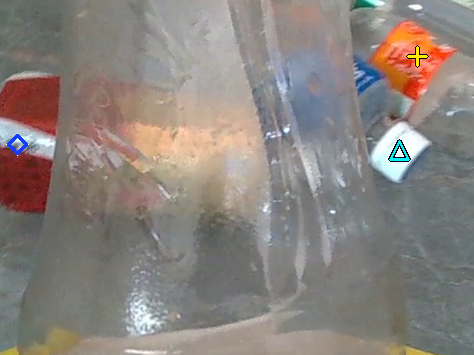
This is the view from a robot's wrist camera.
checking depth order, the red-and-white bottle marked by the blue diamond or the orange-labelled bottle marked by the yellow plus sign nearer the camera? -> red-and-white bottle
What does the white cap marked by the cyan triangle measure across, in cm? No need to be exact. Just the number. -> 3
